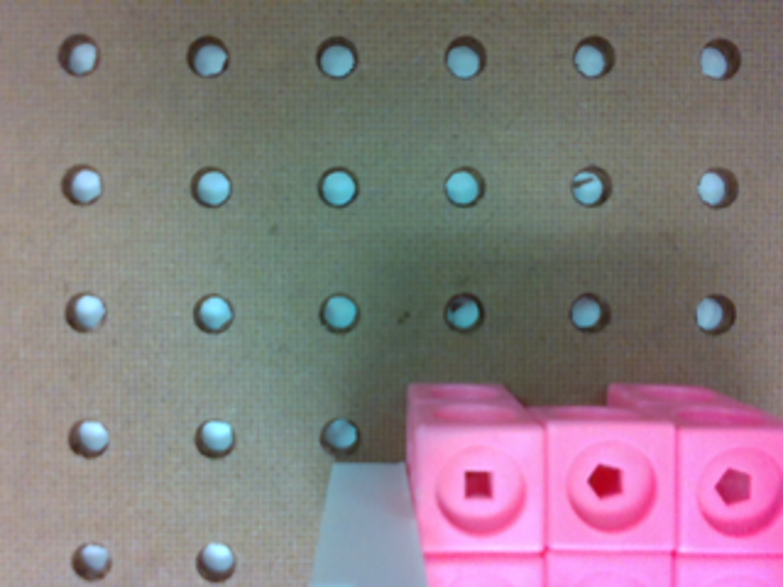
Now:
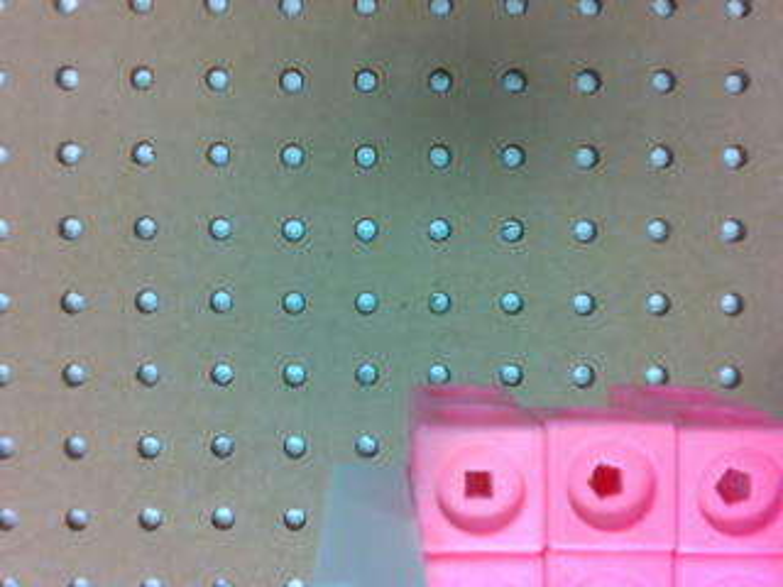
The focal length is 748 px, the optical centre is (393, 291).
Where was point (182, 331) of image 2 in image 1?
[20, 364]
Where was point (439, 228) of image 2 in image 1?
[463, 185]
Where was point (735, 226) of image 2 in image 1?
out of view
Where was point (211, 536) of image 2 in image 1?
out of view
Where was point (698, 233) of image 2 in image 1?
out of view
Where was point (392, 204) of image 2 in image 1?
[384, 142]
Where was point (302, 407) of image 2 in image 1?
[230, 492]
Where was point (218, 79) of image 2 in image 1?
out of view
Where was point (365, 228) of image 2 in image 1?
[337, 185]
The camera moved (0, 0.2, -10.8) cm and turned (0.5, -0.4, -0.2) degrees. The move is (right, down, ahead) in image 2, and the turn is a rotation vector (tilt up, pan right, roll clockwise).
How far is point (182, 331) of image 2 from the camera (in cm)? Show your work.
Match in image 1: (20, 364)
Lens distortion: small
Corrected for the turn = (20, 364) rotated by (-0.5, 0.4, 0.2) degrees = (26, 369)
Shift in x = 26 - 182 = -156 px
Pixels from centre = 26 - 393 = -367 px
Depth = (focal length * move right - pixels from centre * move ahead) / shift = (748 * 0 - (-367) * (-10.8)) / (-156) = (0 - 3963.6) / (-156) = -3963.6 / (-156) = 25.4 cm
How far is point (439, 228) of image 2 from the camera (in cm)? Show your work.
Match in image 1: (463, 185)
Lens distortion: small
Corrected for the turn = (463, 185) rotated by (-0.5, 0.4, 0.2) degrees = (469, 192)
Shift in y = 192 - 228 = -36 px
Pixels from centre = 192 - 291 = -99 px
Depth = (focal length * move down - pixels from centre * move ahead) / shift = (748 * 0.2 - (-99) * (-10.8)) / (-36) = (149.6 - 1069.2) / (-36) = -919.6 / (-36) = 25.5 cm
